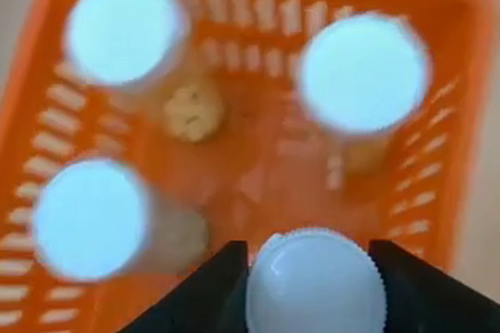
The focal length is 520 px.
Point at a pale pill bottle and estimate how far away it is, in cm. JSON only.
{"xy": [131, 51], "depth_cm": 11.3}
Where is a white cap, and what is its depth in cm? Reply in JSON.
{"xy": [316, 287], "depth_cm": 8.8}
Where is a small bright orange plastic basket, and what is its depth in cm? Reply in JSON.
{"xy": [11, 314], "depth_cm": 13.3}
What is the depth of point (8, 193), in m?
0.126
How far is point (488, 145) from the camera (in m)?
0.159
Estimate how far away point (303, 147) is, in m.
0.164
